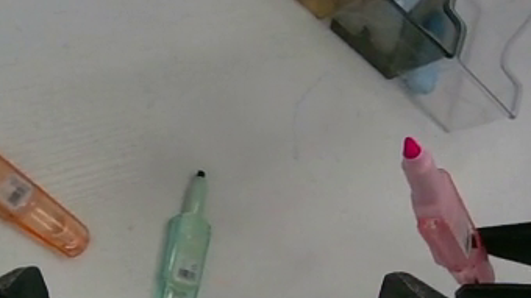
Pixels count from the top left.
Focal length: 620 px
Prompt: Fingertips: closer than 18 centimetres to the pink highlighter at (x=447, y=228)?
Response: yes

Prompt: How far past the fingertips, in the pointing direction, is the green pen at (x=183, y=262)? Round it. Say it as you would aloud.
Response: thirteen centimetres

